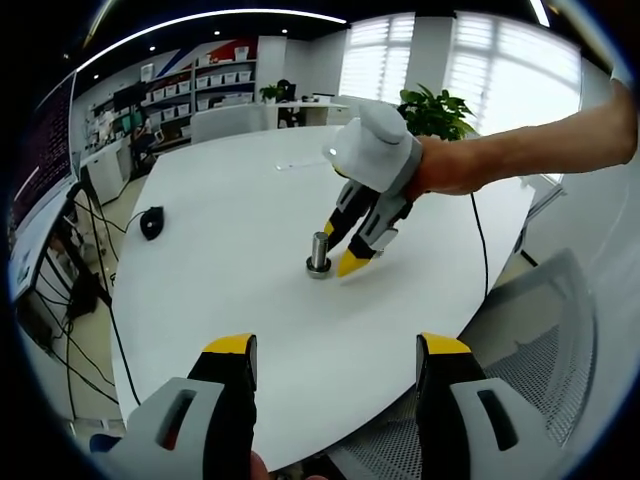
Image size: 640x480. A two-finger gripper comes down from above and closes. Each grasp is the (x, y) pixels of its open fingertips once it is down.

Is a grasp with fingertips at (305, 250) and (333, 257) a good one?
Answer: Yes

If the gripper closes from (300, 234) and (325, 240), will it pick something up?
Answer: No

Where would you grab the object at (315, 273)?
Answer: [[300, 254], [337, 251]]

